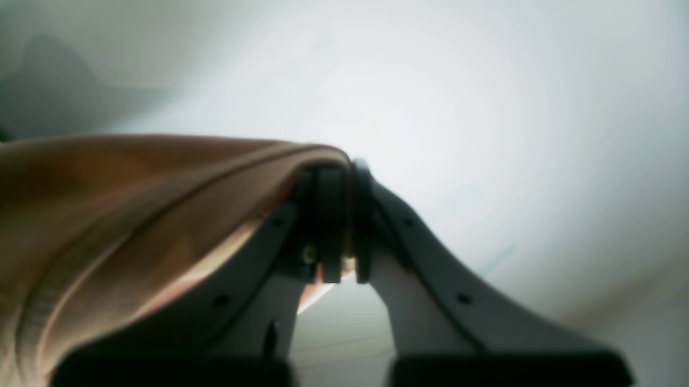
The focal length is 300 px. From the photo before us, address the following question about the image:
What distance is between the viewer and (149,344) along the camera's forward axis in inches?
1.85

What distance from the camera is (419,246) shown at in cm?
7.4

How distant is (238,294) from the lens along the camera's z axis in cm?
6.0

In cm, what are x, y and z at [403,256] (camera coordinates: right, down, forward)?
(1.4, 1.5, 7.3)

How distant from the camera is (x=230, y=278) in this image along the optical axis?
0.214 ft

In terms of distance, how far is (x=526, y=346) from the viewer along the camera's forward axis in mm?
47

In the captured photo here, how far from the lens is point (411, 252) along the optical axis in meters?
0.071

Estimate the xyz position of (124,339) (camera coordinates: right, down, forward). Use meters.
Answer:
(-0.036, 0.024, 0.048)

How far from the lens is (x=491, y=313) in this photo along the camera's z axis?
0.055 meters

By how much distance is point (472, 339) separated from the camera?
0.160 ft

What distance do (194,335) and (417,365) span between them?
0.036 meters

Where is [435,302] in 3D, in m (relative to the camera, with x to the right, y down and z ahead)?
(0.018, 0.021, 0.058)

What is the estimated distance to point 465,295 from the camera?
59 mm

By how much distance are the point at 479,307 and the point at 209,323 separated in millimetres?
50
